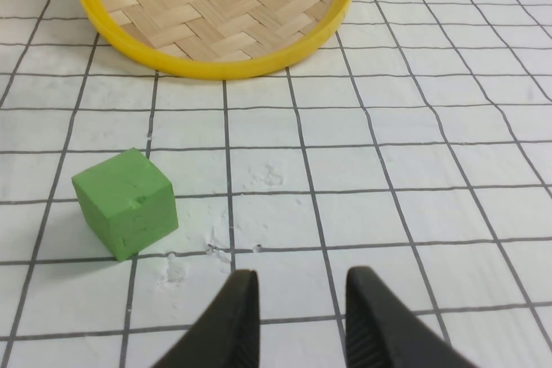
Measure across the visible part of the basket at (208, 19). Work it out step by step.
Real size ≈ 17.7 cm
Opposite edges: (90, 20), (342, 20)
Size in the image = 342 − 90 = 252 px
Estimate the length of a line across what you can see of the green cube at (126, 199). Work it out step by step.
Real size ≈ 4.5 cm
Opposite edges: (107, 160), (149, 244)
Size in the image = √((149 − 107)² + (244 − 160)²) = 94 px
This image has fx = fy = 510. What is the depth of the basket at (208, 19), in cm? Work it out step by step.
Distance from the camera = focal length × real size / size in the image = 510 × 17.7 / 252 = 35.8 cm
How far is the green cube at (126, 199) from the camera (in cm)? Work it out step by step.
Distance from the camera = focal length × real size / size in the image = 510 × 4.5 / 94 = 24.4 cm
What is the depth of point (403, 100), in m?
0.357
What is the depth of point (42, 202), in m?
0.272
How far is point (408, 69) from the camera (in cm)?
38.6
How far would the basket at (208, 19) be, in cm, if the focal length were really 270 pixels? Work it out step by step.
Distance from the camera = focal length × real size / size in the image = 270 × 17.7 / 252 = 19.0 cm
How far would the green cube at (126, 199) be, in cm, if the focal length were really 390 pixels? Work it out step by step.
Distance from the camera = focal length × real size / size in the image = 390 × 4.5 / 94 = 18.7 cm
